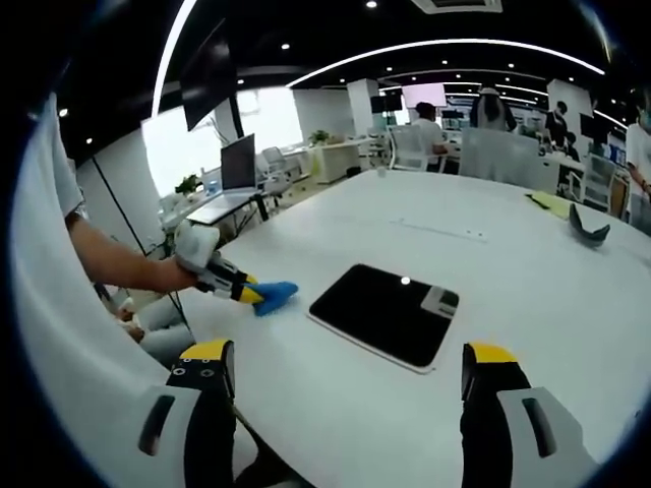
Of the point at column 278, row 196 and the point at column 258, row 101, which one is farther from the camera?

It would be the point at column 258, row 101.

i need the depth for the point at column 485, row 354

Looks like 0.08 meters.

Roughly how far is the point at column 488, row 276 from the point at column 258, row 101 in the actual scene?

About 5.48 meters.

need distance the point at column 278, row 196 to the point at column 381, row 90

Somewhere around 5.21 meters.

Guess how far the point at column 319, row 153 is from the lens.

Maybe 3.83 meters.

